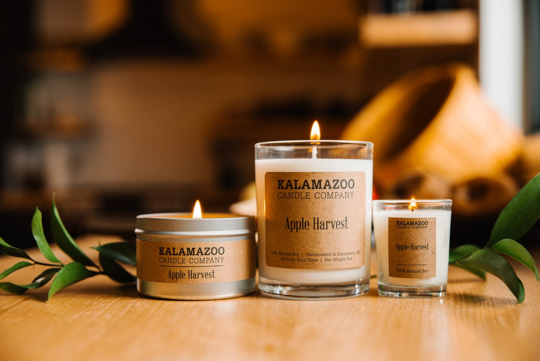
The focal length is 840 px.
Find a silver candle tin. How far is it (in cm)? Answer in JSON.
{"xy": [195, 255], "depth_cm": 56.2}
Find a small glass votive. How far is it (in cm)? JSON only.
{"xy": [412, 247], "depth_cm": 57.3}
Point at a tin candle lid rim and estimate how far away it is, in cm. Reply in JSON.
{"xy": [195, 223], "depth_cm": 56.4}
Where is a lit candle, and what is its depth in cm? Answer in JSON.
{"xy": [313, 216], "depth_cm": 56.8}
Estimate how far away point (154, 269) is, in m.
0.569
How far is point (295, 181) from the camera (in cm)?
56.9
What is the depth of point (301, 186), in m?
0.568
